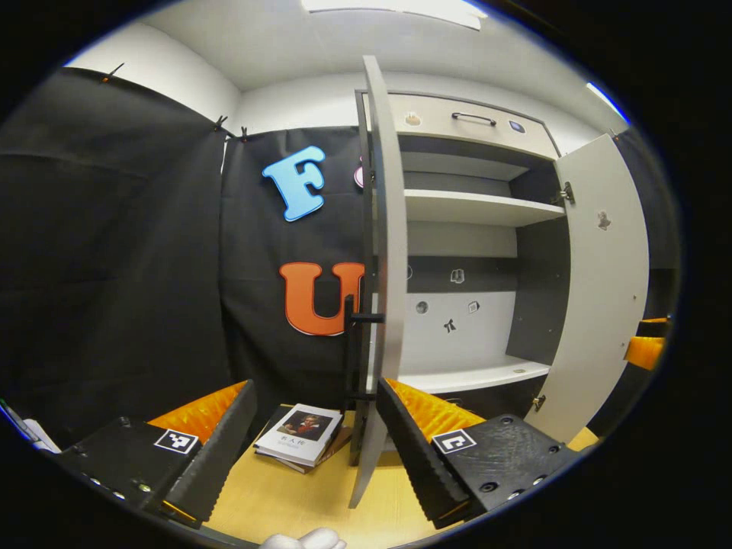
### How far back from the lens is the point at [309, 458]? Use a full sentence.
The z-distance from the camera to the point at [309, 458] is 42.1 centimetres.

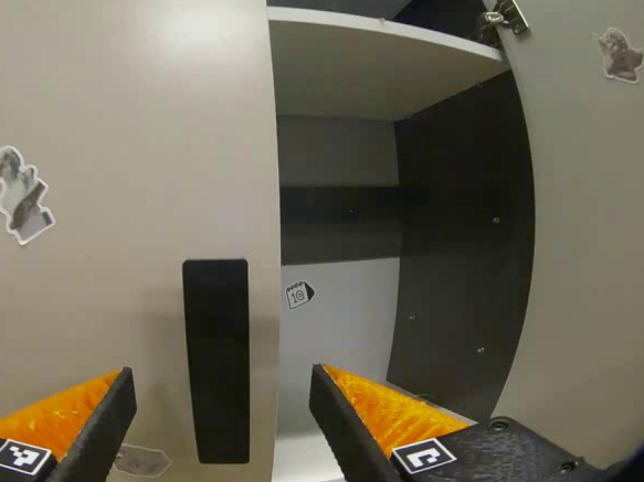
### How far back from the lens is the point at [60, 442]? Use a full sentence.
The z-distance from the camera to the point at [60, 442] is 6.6 centimetres.

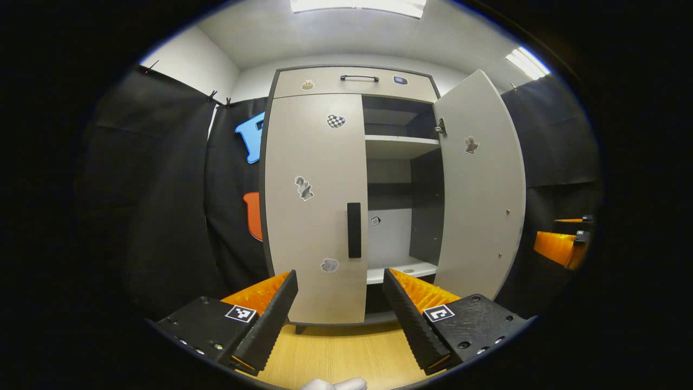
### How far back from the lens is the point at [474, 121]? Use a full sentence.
The z-distance from the camera to the point at [474, 121] is 26.0 centimetres.

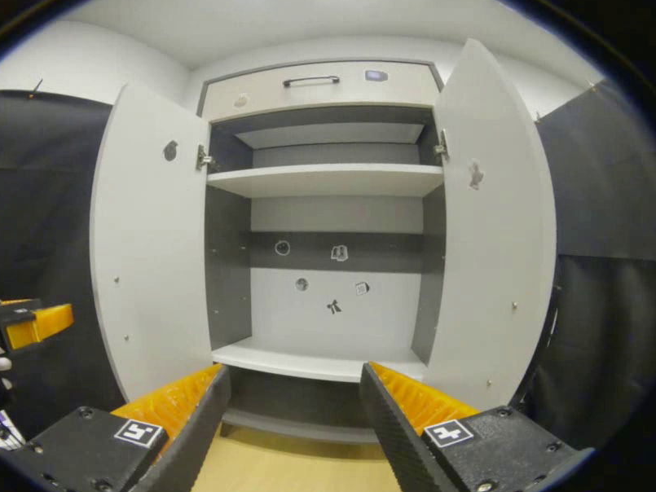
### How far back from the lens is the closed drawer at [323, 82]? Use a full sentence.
The z-distance from the camera to the closed drawer at [323, 82] is 43.8 centimetres.

